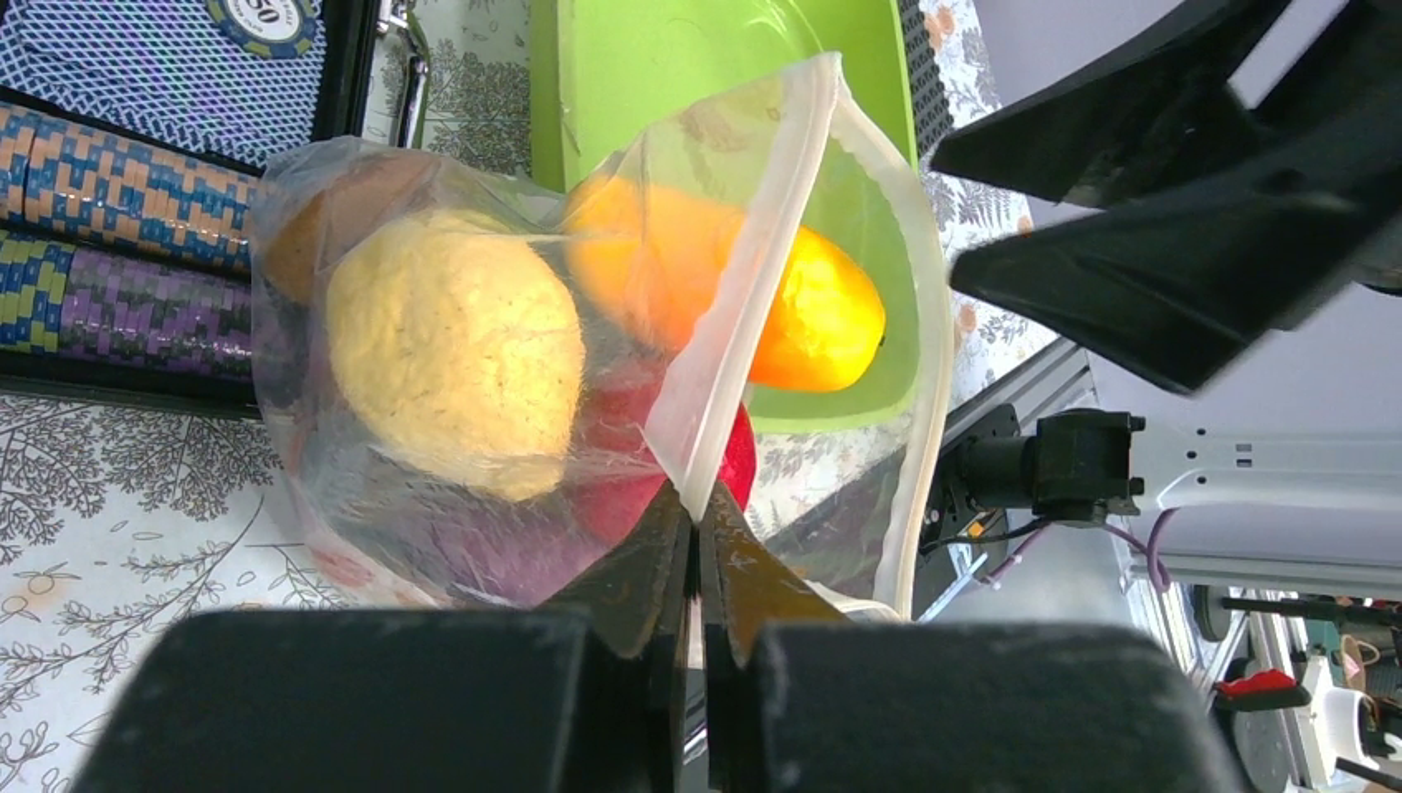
the yellowish ball near [455, 342] how wide
In cm, please. Just the number.
7.4
Which of the lime-green tray near [635, 58] and the orange mango near [655, 232] is at the front, depth-wise?
orange mango
What's the z-distance of the yellowish ball near [455, 342] from the camera in cm? Just the number.
19.3
